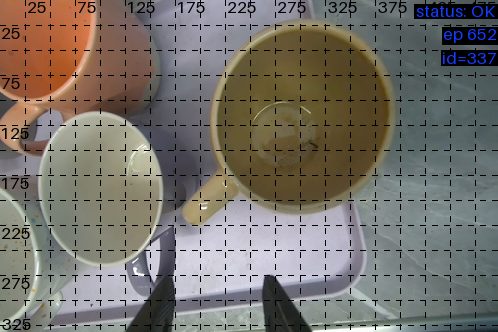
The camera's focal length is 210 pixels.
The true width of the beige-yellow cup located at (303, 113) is 8.2 centimeters.
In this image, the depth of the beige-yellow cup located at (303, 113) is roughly 17.8 centimeters.
